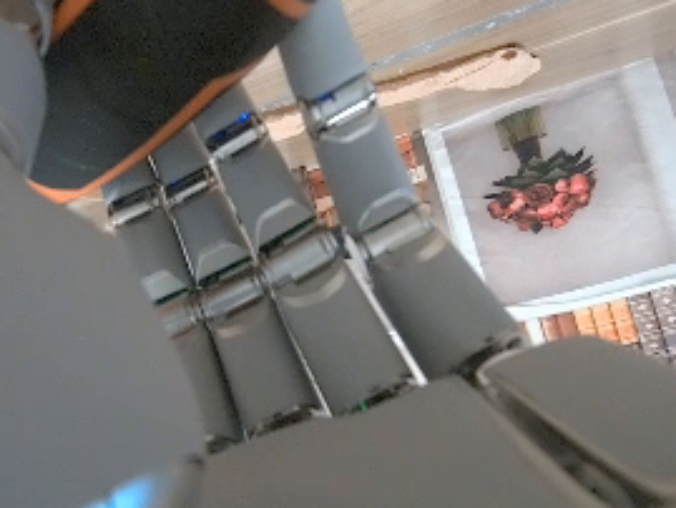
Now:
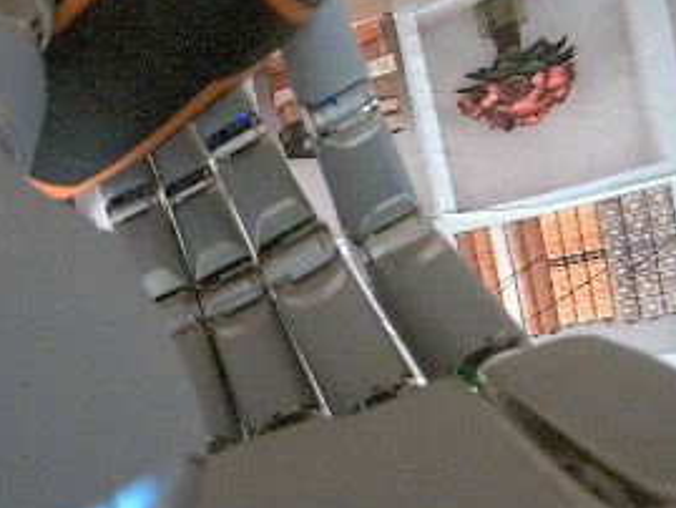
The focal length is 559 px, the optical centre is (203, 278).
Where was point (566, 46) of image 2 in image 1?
[585, 156]
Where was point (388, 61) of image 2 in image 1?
[419, 171]
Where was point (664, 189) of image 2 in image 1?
out of view
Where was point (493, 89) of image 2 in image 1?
[519, 195]
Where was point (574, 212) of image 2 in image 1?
[606, 307]
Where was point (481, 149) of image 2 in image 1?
[512, 249]
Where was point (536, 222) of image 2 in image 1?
[570, 317]
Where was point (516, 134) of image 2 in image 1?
[544, 235]
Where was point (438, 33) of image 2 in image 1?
[464, 146]
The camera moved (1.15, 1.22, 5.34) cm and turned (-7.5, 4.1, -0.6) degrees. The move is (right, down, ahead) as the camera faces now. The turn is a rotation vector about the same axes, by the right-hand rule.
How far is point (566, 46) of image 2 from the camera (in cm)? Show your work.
Same point in image 1: (585, 156)
Lens distortion: small, but non-square pixels can throw off triangulation
Depth by eye ≈ 49.0 cm
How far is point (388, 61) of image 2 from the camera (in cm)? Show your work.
Same point in image 1: (419, 171)
Lens distortion: small, but non-square pixels can throw off triangulation
Depth by eye ≈ 55.2 cm
